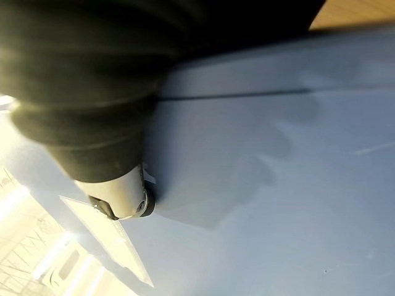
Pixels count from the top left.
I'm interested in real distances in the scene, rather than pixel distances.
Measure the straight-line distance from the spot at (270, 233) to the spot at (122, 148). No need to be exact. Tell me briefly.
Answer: Around 7 centimetres.
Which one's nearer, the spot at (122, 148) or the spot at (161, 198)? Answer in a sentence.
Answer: The spot at (122, 148) sits closer.
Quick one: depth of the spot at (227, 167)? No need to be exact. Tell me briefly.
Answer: Close to 7 centimetres.
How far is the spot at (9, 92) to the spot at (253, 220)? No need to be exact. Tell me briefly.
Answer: Approximately 9 centimetres.
